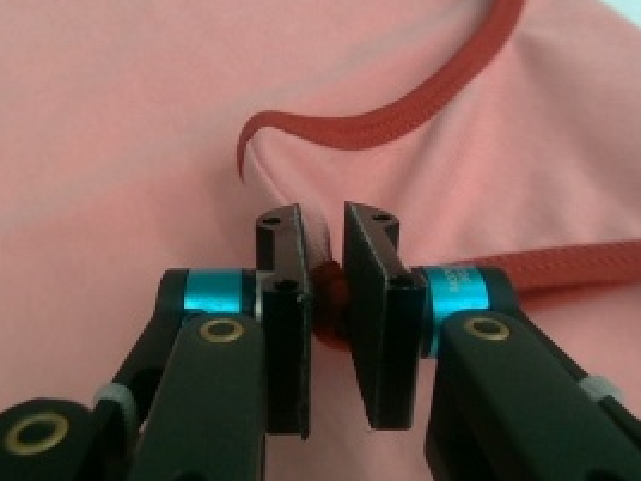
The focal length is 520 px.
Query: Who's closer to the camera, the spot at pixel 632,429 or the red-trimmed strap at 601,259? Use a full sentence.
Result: Of the spot at pixel 632,429 and the red-trimmed strap at 601,259, the camera is closer to the spot at pixel 632,429.
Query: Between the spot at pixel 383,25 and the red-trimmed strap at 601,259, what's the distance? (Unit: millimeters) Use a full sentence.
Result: The estimated distance from the red-trimmed strap at 601,259 to the spot at pixel 383,25 is 114 mm.
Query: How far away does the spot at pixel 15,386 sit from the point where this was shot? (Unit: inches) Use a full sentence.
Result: In camera coordinates, the spot at pixel 15,386 has a depth of 4.2 in.
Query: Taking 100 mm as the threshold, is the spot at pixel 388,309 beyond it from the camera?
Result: no
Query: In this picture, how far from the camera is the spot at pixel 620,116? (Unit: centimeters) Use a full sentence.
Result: The spot at pixel 620,116 is at a depth of 14.2 cm.
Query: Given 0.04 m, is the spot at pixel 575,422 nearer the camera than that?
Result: no
